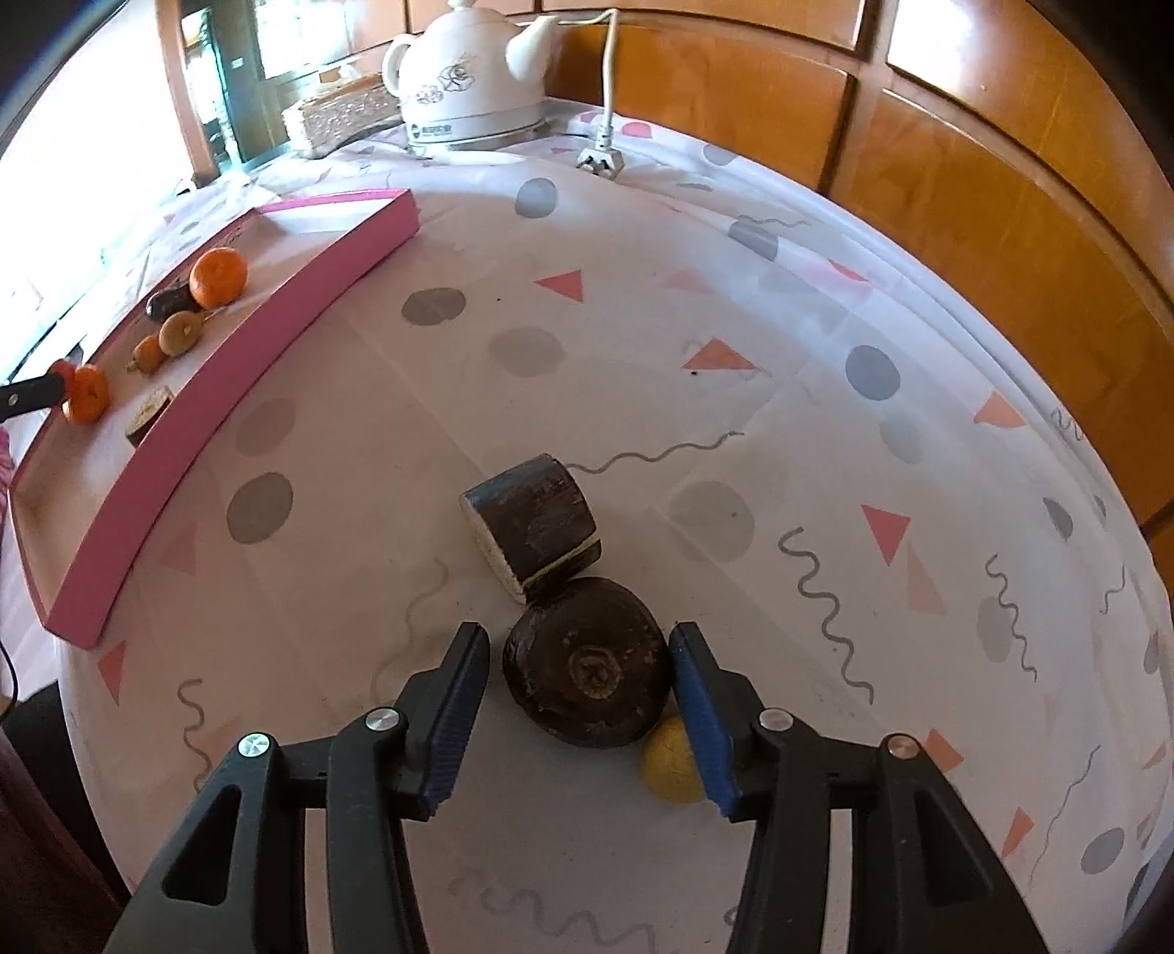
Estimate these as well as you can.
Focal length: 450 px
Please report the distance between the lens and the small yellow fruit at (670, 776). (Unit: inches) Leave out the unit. 3.8
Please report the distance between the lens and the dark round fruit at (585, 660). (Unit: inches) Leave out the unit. 4.2
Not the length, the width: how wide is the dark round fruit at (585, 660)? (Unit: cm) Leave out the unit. 4.0
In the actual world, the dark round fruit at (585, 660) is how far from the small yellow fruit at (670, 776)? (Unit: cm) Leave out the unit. 3.7
